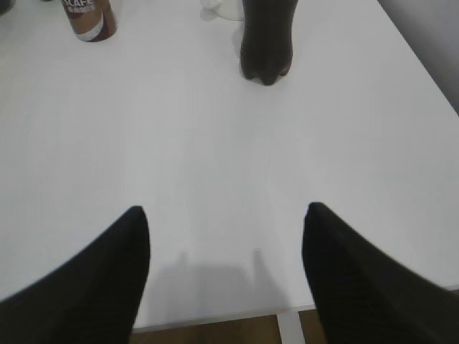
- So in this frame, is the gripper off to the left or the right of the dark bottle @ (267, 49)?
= left
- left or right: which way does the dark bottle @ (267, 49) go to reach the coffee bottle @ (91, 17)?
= left
